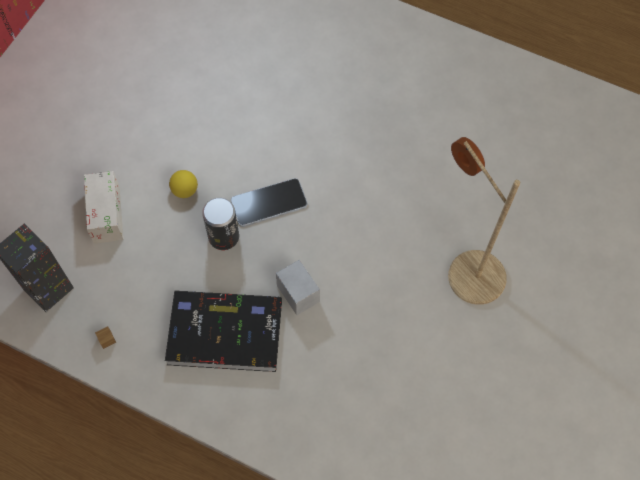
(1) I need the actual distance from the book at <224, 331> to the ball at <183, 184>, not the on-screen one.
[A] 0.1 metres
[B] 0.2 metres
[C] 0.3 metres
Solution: C
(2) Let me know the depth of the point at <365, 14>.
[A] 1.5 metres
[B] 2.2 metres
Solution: B
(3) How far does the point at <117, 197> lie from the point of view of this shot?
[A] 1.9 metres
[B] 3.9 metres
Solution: A
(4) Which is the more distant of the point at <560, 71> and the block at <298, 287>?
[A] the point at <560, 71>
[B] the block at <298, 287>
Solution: A
